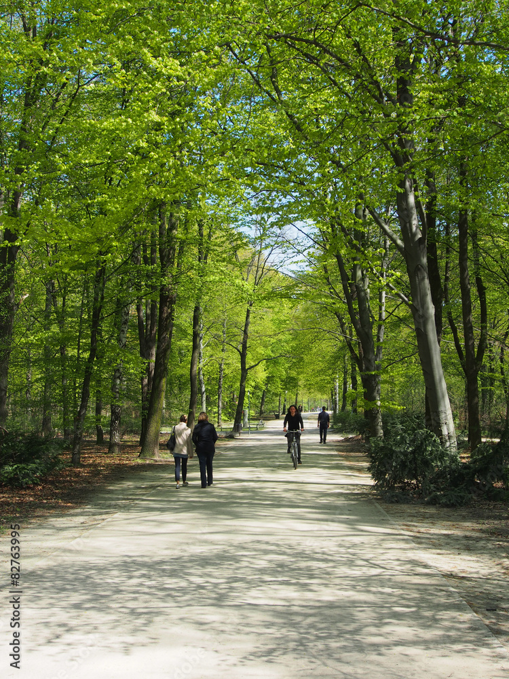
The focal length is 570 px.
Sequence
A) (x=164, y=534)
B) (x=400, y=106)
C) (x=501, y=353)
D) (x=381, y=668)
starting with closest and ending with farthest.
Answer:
1. (x=381, y=668)
2. (x=164, y=534)
3. (x=400, y=106)
4. (x=501, y=353)

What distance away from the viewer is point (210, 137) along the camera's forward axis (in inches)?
485

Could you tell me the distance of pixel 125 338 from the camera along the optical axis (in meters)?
21.2

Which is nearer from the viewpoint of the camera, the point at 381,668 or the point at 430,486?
the point at 381,668

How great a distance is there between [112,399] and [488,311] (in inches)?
677

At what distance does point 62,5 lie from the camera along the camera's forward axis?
13445 millimetres

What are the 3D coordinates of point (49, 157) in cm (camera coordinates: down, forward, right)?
(-430, 1358, -484)

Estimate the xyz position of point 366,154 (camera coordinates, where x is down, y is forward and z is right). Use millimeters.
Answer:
(-4064, 12609, 2453)

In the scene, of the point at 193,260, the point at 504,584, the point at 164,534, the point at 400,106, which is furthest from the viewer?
the point at 193,260

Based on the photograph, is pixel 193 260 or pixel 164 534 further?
pixel 193 260

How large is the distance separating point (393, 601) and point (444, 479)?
642cm

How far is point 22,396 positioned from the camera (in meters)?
25.8

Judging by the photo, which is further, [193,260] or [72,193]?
[193,260]

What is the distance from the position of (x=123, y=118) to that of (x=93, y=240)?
2676mm

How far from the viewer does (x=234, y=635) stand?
4.38m

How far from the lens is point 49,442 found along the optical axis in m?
12.9

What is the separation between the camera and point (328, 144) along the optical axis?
12266 millimetres

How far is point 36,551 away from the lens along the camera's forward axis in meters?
7.12

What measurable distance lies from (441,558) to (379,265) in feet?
34.7

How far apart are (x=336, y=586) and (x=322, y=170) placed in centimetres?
929

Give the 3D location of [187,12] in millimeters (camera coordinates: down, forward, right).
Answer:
(-6336, 11125, -1296)

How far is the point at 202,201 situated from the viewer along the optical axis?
12852 millimetres

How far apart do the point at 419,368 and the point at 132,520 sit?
65.7 feet
